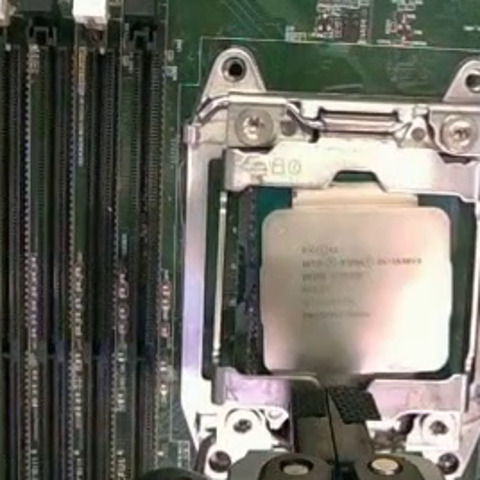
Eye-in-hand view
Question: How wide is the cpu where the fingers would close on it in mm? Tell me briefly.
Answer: Looks like 44 millimetres.

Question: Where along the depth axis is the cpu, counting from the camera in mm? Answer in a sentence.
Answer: It's roughly 163 millimetres from the lens.

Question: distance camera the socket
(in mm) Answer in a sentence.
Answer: I'd say 165 millimetres.

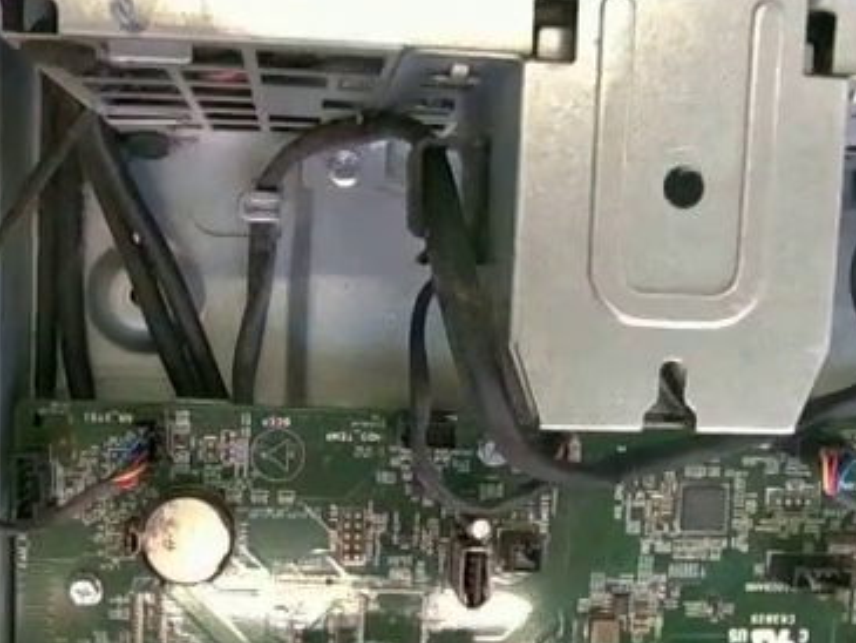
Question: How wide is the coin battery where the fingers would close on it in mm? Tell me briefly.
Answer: Looks like 21 millimetres.

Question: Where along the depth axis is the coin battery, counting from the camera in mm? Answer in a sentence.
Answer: It's roughly 212 millimetres from the lens.

